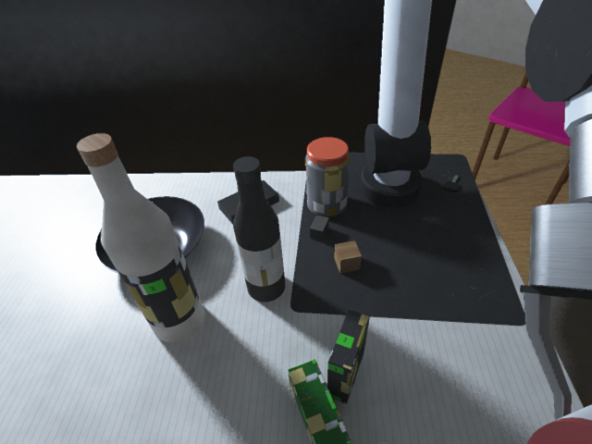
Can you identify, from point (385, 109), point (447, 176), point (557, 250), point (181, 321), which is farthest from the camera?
point (447, 176)

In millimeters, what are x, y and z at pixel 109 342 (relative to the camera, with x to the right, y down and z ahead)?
(-262, 170, 540)

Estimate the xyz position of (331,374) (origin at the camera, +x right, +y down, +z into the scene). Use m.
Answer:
(0.039, 0.169, 0.425)

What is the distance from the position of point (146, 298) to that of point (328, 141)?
37.8 centimetres

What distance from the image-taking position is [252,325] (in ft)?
1.80

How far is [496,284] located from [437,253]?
0.315ft

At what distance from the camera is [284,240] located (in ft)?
2.18

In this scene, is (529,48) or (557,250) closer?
(557,250)

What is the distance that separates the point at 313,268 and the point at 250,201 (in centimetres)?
20.7

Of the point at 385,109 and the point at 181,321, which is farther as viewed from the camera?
the point at 385,109

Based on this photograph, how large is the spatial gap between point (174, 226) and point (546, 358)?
23.04 inches

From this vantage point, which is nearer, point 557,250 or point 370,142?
point 557,250

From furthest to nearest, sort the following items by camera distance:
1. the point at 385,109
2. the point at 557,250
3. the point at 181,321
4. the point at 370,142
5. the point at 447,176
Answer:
the point at 447,176, the point at 370,142, the point at 385,109, the point at 181,321, the point at 557,250

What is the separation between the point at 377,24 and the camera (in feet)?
3.02

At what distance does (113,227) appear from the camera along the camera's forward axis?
395mm

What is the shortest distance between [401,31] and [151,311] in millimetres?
519

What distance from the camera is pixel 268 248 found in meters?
0.50

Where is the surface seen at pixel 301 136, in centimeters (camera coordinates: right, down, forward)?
(1.5, -25.5, 114.2)

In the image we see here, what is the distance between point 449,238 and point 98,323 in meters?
0.57

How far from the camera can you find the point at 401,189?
0.69 meters

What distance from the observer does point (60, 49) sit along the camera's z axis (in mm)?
986

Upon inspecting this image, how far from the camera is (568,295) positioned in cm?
27.9

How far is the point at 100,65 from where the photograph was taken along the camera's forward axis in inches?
39.80
